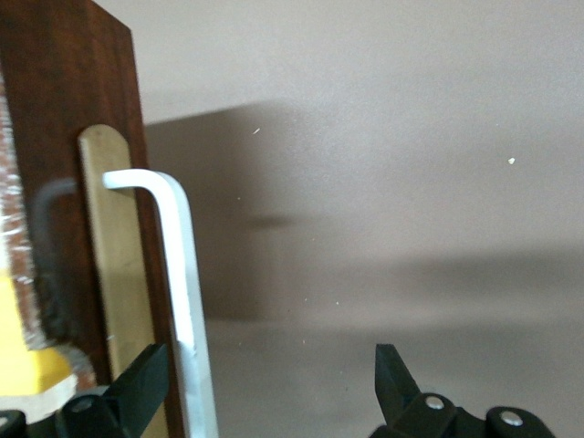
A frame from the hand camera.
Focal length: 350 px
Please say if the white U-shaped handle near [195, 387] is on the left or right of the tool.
Left

